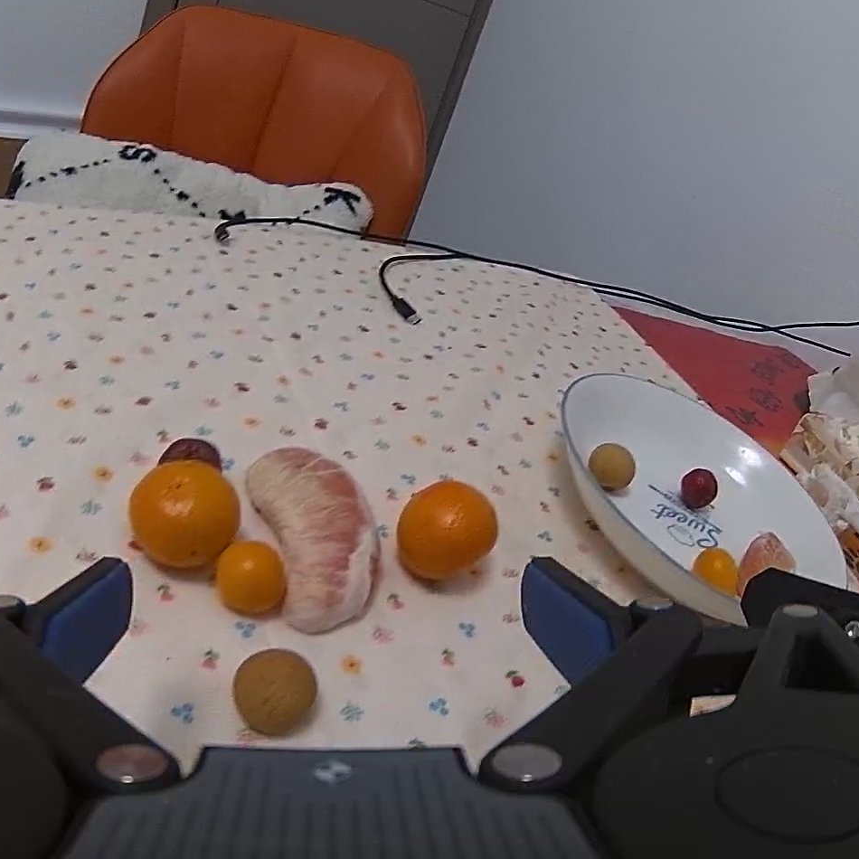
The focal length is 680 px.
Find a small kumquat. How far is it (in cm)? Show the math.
Location: (250, 575)
Edges: (250, 540), (250, 616)
Apparent span = 616 - 540 = 76 px
Physical span: about 2.7 cm
Depth = focal length * physical span / apparent span = 680 * 2.7 / 76 = 24.2 cm
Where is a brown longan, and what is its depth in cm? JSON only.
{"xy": [275, 690], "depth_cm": 18.5}
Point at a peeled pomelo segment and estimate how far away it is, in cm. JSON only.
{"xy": [321, 551], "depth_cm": 24.5}
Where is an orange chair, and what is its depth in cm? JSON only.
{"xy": [260, 92], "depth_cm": 88.4}
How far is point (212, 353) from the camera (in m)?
0.36
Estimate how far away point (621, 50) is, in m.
1.18
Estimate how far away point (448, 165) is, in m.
1.79
